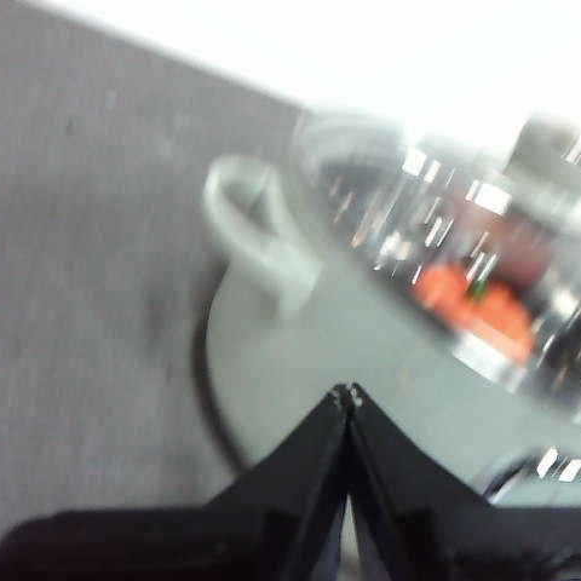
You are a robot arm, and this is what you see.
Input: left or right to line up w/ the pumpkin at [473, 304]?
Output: right
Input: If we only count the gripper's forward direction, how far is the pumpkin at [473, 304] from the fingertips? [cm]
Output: The pumpkin at [473, 304] is 18.2 cm ahead.
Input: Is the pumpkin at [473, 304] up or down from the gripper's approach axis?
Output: Move the gripper down.
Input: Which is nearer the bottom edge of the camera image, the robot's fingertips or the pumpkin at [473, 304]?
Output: The robot's fingertips are closer to the bottom edge than the pumpkin at [473, 304].
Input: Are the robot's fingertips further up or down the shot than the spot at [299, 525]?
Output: In the shot, the robot's fingertips appear further up.
